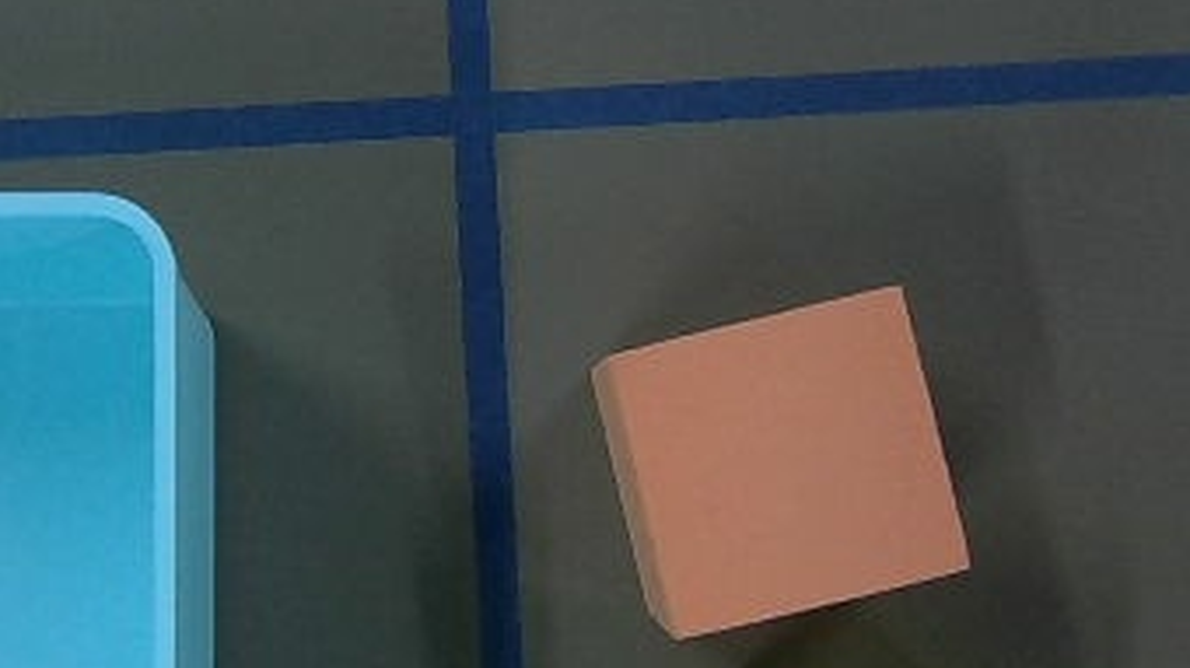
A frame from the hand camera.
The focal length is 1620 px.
the turquoise box at (176, 652) camera distance: 12.1 in
the orange cube at (785, 459) width: 2.6 in
